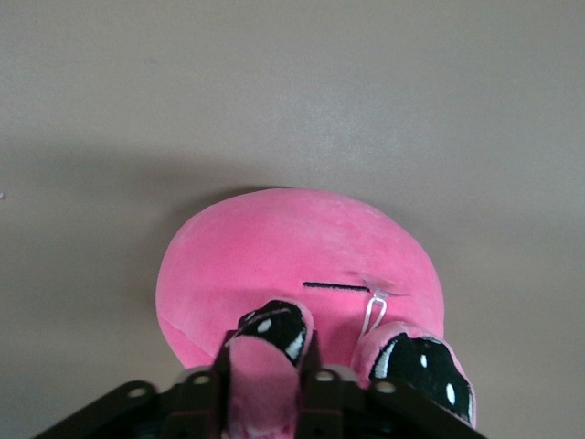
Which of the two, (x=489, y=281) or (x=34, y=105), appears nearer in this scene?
(x=34, y=105)

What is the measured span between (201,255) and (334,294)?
0.249 ft

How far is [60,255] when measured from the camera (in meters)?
0.274

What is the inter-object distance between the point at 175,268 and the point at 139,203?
96mm

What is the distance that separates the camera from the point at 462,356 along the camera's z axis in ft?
1.095

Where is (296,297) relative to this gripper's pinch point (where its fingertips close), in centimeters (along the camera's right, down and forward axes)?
(1.2, -2.1, 1.7)

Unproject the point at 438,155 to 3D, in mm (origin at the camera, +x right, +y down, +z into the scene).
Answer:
(119, -55, 292)

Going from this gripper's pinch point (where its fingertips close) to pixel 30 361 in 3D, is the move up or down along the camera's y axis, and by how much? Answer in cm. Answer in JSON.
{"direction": "down", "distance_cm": 5.6}

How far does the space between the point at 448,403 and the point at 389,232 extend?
0.330 feet

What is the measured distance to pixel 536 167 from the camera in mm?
304

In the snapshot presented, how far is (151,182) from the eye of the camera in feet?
0.889

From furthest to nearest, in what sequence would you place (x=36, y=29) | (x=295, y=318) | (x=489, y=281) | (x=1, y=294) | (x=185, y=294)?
(x=489, y=281), (x=1, y=294), (x=36, y=29), (x=185, y=294), (x=295, y=318)

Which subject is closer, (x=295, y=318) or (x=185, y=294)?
(x=295, y=318)

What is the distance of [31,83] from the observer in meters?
0.248

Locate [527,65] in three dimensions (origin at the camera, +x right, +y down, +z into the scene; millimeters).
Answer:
(190, -127, 285)

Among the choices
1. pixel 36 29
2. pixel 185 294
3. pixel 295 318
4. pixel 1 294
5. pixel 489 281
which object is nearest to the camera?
pixel 295 318

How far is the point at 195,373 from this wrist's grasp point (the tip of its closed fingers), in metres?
0.050

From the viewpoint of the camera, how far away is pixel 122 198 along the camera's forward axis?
0.889ft

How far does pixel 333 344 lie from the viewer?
17.7 centimetres

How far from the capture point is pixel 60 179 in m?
0.263

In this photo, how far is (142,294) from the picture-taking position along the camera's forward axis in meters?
0.288

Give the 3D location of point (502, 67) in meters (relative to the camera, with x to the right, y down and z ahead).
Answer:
(0.168, -0.124, 0.283)

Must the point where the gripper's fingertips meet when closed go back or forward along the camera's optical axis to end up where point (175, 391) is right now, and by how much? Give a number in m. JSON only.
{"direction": "back", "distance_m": 0.047}

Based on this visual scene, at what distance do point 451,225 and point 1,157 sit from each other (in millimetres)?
357

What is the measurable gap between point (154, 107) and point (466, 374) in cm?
36.5

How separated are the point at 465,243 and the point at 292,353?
242mm

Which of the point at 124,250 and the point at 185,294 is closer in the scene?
the point at 185,294
